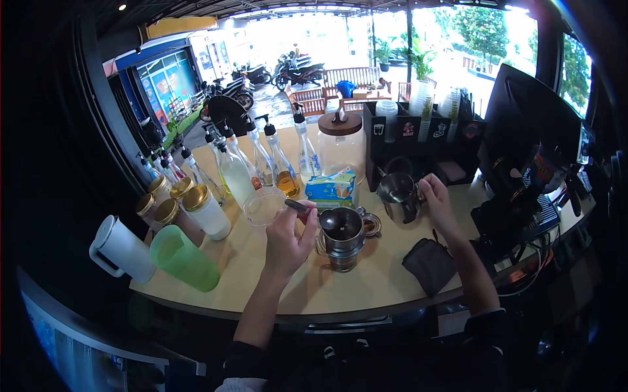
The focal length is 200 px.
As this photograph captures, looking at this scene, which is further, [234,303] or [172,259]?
[234,303]

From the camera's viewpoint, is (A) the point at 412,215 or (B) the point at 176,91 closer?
(A) the point at 412,215

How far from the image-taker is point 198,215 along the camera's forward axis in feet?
1.67

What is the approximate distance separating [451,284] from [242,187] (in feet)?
2.02

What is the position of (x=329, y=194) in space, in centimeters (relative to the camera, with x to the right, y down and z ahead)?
(3.2, -2.2, 54.8)

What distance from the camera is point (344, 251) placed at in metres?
0.39

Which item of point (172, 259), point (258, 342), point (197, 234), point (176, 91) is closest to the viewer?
point (258, 342)

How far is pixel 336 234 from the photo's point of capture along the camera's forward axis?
0.39 metres

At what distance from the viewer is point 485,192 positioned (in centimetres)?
53.4

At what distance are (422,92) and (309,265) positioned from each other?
1.836 feet

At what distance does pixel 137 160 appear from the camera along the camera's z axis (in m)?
0.54

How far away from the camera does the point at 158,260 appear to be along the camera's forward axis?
34.6 centimetres

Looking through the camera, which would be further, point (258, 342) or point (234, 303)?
point (234, 303)

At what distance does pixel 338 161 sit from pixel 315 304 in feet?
1.65

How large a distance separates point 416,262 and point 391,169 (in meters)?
0.30

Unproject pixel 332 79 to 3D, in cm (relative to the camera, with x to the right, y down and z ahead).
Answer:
(35.7, -314.3, 444.8)

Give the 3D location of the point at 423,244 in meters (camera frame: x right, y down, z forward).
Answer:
(0.280, 0.112, 0.476)

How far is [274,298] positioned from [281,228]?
125mm

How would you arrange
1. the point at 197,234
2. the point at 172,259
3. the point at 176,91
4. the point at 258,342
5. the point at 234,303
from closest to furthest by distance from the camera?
the point at 258,342, the point at 172,259, the point at 234,303, the point at 197,234, the point at 176,91

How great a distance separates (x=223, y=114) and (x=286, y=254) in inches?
45.49

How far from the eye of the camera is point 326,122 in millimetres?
525

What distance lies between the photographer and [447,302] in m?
0.84

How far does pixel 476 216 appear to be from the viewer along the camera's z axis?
19.29 inches
